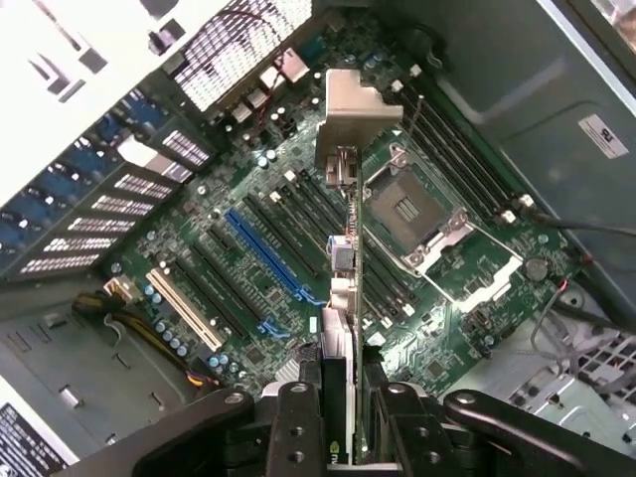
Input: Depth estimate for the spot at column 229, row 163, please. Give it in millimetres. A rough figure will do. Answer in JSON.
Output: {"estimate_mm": 336}
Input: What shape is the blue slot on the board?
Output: It is a long, narrow, straight strip.
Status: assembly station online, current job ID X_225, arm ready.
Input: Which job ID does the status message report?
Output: The current job ID is X_225.
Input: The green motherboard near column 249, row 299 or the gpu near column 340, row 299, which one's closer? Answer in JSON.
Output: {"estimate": "gpu"}
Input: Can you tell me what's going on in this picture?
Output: A robot gripper holds a circuit card edge-on above the green motherboard inside an open computer case.
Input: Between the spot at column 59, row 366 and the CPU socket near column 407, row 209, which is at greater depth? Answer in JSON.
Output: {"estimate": "CPU socket near column 407, row 209"}
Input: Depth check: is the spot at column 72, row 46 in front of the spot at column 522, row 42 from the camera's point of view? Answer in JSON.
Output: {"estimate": false}
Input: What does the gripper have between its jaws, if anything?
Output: A computer expansion card
